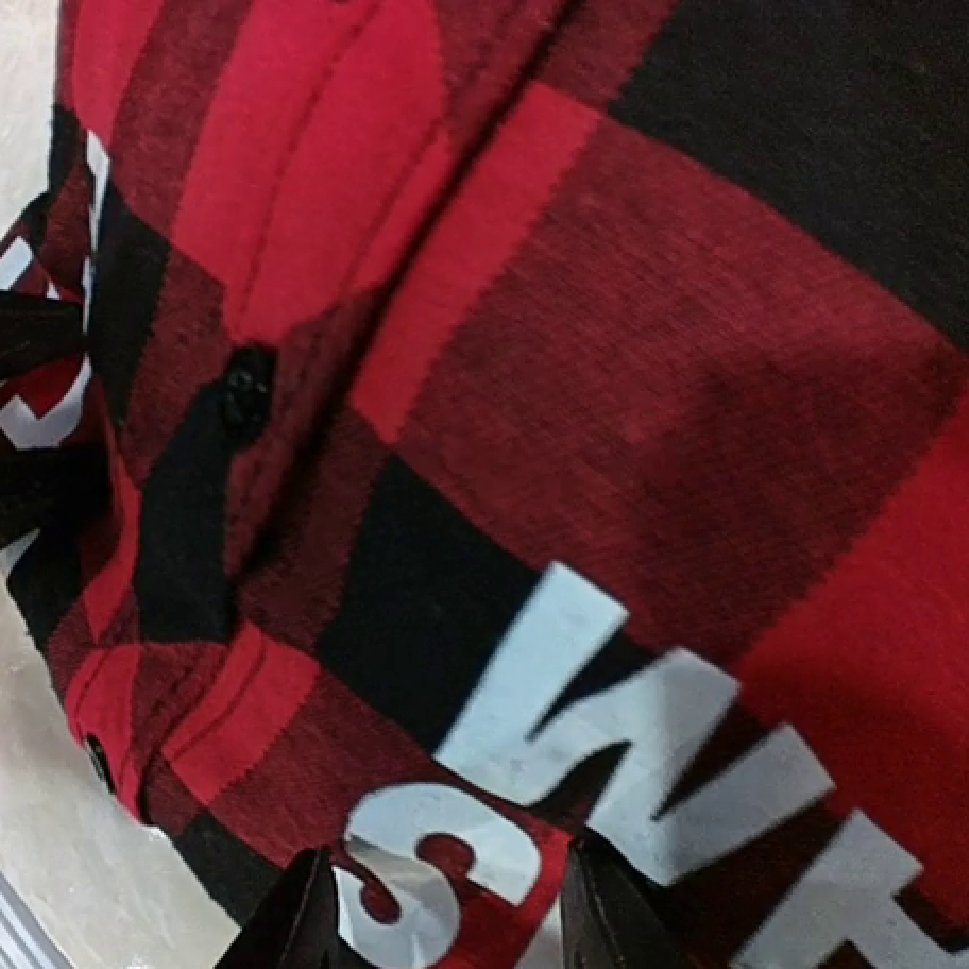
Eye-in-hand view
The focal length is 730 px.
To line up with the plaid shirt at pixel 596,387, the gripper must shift right.
